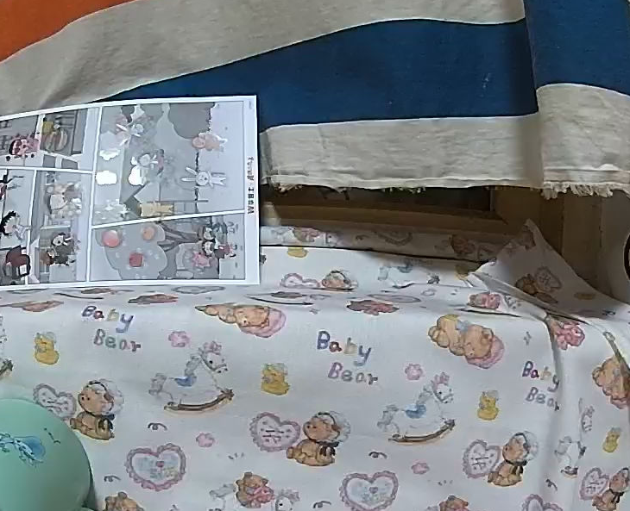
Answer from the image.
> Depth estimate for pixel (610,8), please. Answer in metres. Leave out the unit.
0.240
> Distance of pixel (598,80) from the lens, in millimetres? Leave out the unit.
239
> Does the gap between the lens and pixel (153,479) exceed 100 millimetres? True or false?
True.
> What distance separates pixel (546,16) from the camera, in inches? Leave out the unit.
9.8
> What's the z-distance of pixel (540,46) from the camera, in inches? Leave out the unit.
10.0
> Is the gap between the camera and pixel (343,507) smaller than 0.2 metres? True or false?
False.
